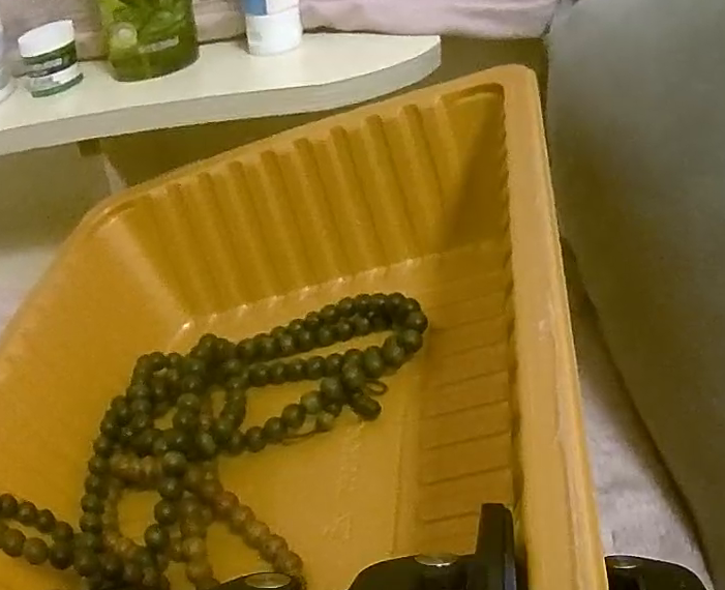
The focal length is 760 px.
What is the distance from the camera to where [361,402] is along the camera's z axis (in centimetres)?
26.2

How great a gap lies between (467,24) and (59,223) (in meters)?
0.276

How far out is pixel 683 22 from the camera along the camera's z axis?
0.239 m

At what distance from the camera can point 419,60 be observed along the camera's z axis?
1.151ft

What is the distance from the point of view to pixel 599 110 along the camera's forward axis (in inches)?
11.08

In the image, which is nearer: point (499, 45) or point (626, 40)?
point (626, 40)

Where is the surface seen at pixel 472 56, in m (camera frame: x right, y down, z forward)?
(0.055, -0.128, 0.402)

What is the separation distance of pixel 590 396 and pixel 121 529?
0.572ft

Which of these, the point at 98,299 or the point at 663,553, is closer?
the point at 663,553

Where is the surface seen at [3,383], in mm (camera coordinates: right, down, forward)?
(-120, 27, 238)

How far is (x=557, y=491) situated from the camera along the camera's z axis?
0.112m

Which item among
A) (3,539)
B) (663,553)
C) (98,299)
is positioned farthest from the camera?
(98,299)

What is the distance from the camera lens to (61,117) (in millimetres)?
346

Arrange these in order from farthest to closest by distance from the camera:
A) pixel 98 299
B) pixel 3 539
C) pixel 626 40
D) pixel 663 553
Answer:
pixel 98 299, pixel 626 40, pixel 663 553, pixel 3 539

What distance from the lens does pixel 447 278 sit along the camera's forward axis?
30.5 cm

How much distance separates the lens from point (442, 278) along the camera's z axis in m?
0.306

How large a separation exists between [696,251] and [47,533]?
0.693ft

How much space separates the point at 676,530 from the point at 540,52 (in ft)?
0.888

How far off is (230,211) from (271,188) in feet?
0.067

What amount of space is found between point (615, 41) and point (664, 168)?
7.6 cm

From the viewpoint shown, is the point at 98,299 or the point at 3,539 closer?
the point at 3,539

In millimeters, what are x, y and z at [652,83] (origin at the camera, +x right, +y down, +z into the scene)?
(96, -74, 248)

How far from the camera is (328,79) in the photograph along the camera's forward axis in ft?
1.106
